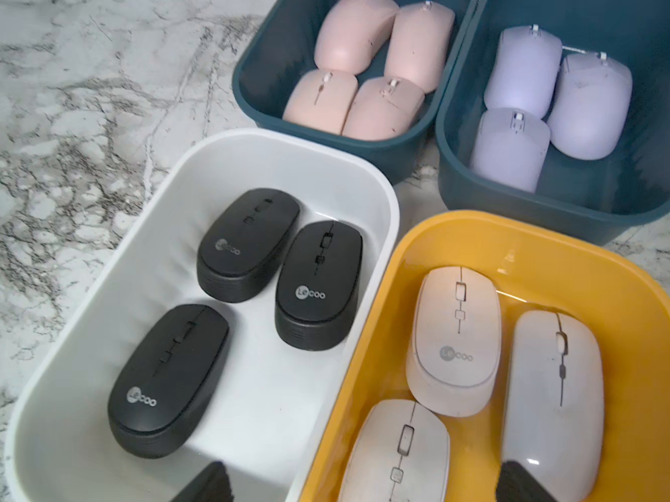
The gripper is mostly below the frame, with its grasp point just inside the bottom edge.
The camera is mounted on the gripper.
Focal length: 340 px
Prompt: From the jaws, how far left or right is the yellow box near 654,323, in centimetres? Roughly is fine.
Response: Right 16 cm.

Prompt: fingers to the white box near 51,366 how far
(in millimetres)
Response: 204 mm.

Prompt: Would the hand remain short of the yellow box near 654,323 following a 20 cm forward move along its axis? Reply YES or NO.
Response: NO.

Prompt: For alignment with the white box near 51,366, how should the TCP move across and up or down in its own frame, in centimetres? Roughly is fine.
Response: Left 18 cm and down 3 cm.

